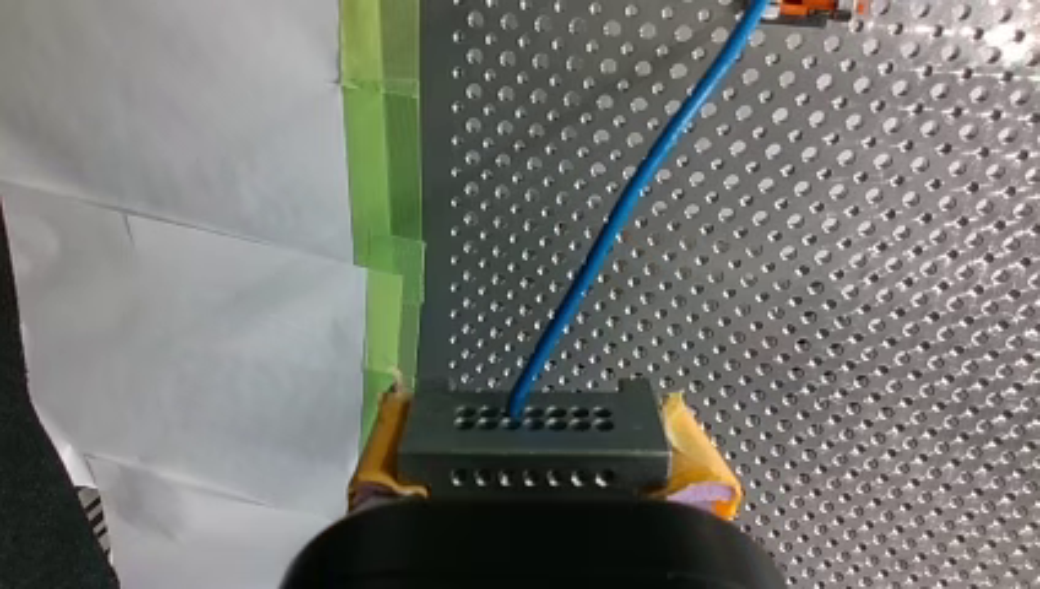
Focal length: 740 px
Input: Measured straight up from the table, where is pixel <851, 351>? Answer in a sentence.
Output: Relative to the table, the height of pixel <851, 351> is 0.0 centimetres.
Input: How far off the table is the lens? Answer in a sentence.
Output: The camera is 45.2 centimetres above the table.
